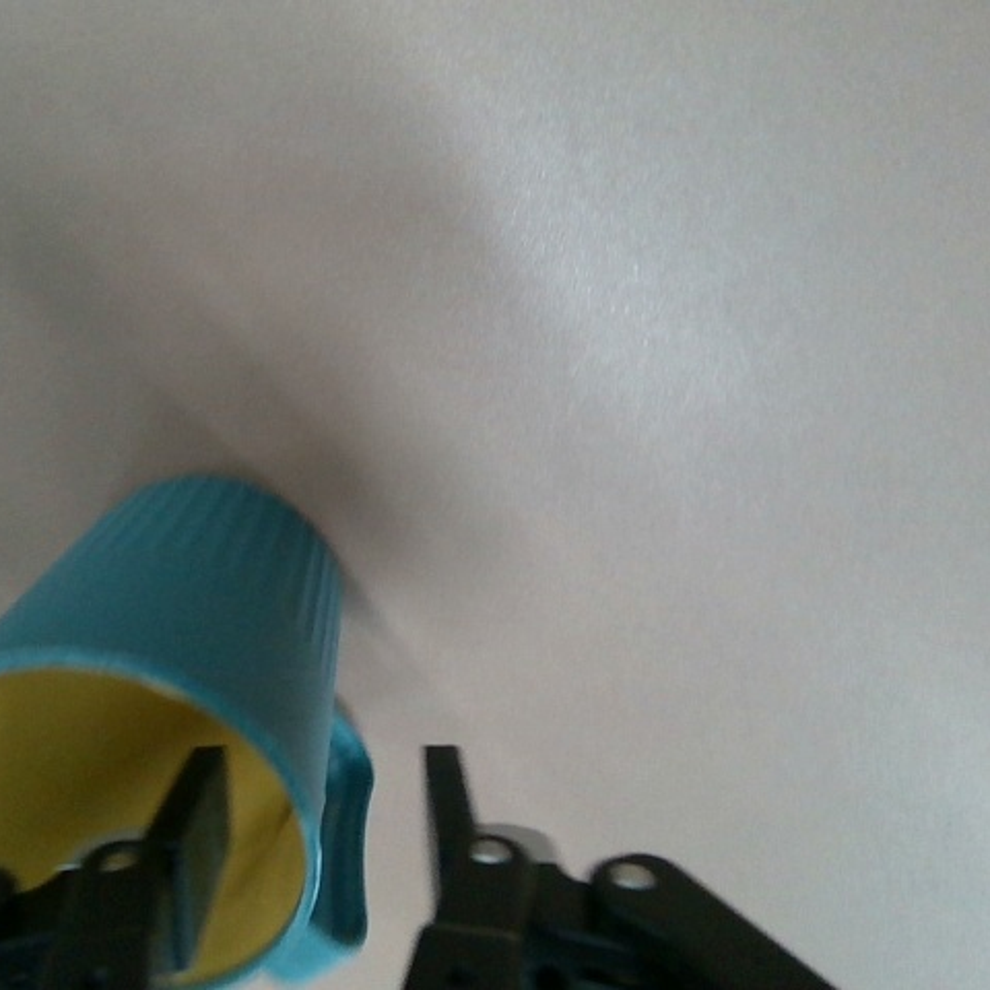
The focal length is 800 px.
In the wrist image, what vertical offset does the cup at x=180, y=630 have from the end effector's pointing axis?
up 40 mm
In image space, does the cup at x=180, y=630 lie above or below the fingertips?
above
